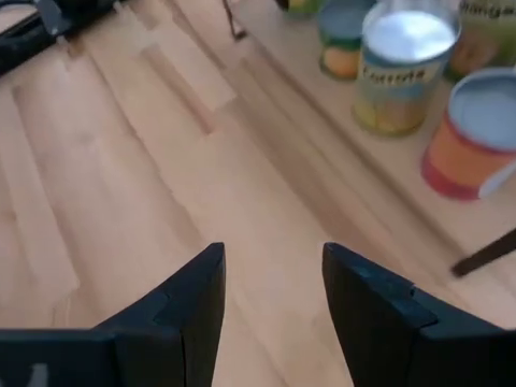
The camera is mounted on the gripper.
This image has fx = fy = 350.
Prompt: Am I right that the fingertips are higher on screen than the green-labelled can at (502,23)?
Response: no

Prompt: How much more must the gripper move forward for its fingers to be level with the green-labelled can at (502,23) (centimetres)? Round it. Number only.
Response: 20

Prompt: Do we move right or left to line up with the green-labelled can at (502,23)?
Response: right

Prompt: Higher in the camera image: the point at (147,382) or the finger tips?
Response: the finger tips

